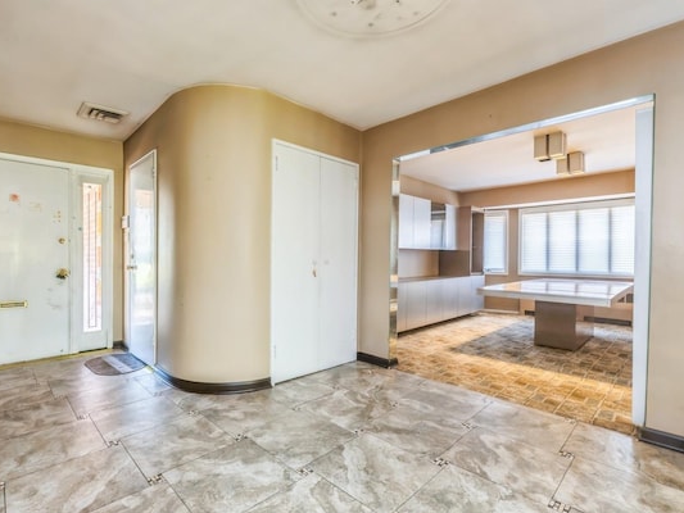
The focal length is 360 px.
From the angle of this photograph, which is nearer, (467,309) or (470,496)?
(470,496)

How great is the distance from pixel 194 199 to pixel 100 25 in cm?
135

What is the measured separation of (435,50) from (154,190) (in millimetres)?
2848

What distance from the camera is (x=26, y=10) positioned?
6.55ft

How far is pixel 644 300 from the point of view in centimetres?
253

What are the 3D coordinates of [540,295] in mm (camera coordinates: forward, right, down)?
(4298, 2269, 448)

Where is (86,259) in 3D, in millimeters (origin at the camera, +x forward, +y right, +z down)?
(4141, -3127, 38)

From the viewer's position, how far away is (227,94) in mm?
3035

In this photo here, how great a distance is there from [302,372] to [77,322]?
111 inches

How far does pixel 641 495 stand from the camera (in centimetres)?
194

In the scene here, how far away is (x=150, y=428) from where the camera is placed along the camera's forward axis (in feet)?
7.87

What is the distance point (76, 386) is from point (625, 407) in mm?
4711

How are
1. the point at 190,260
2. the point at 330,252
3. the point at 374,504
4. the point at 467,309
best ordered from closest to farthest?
the point at 374,504 → the point at 190,260 → the point at 330,252 → the point at 467,309

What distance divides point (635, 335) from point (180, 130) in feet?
12.7

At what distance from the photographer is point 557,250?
766 centimetres

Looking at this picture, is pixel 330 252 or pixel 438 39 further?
pixel 330 252

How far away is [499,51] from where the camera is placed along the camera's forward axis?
2.60 metres

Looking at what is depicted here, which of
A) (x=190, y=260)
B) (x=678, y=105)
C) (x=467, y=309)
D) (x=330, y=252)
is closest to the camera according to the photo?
(x=678, y=105)

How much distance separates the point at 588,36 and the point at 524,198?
5410 mm

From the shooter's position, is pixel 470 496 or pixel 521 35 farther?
pixel 521 35

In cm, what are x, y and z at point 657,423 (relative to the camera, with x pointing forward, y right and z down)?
(246, 202, 108)

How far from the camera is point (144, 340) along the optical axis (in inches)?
149

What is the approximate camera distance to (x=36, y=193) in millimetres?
3768
